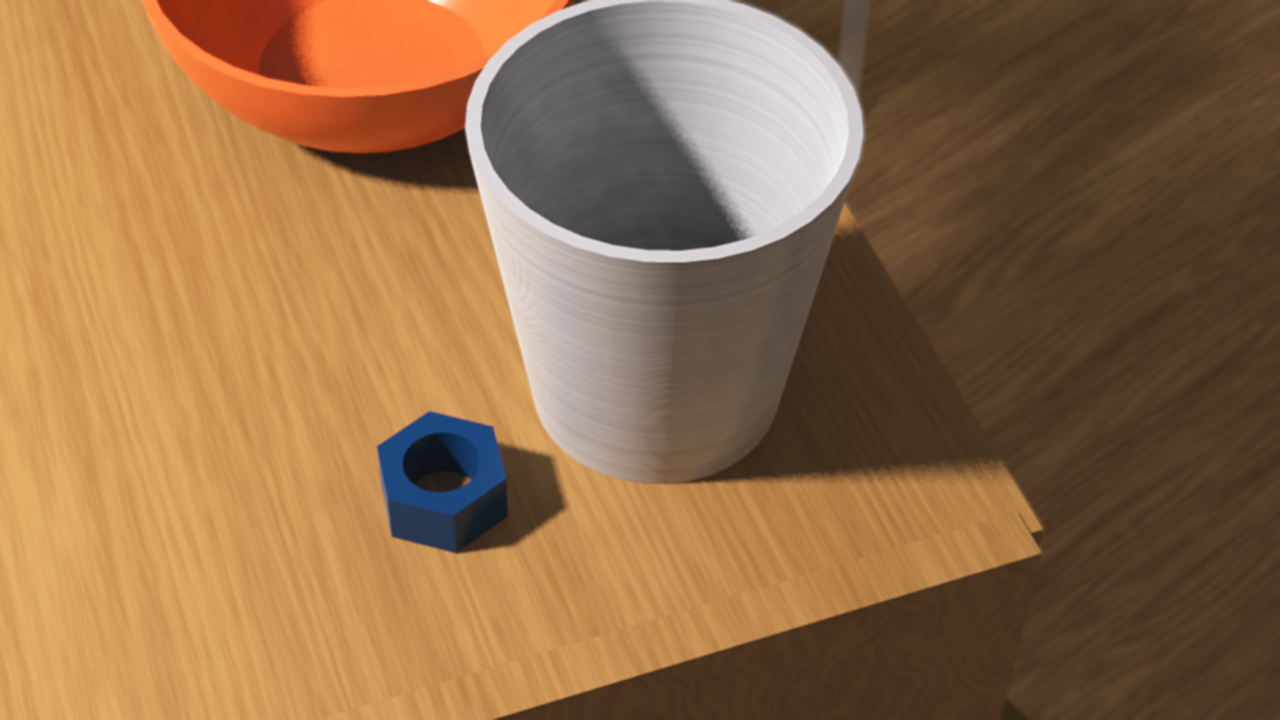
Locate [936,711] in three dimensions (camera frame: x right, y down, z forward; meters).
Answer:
(0.069, 0.081, 0.526)

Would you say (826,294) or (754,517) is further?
(826,294)

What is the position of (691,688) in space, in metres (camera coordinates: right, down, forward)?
(0.011, 0.069, 0.480)

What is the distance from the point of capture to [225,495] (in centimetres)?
49.8

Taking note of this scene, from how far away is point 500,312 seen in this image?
0.54 meters

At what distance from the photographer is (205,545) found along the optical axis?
1.606ft

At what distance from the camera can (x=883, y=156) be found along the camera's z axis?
270.5 cm

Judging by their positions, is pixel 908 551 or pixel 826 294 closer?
pixel 908 551

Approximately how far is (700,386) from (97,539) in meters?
0.14

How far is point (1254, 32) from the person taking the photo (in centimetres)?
286.6

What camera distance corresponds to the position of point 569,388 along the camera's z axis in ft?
1.58

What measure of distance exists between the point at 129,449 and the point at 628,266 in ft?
0.45

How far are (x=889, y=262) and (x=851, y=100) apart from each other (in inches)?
84.24

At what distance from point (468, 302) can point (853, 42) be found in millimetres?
2107

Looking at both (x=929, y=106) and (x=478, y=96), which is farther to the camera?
(x=929, y=106)

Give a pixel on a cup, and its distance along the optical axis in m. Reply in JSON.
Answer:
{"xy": [661, 174], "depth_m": 0.512}

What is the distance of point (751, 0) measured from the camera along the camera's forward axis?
2.89m

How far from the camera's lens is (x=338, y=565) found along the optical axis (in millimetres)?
486
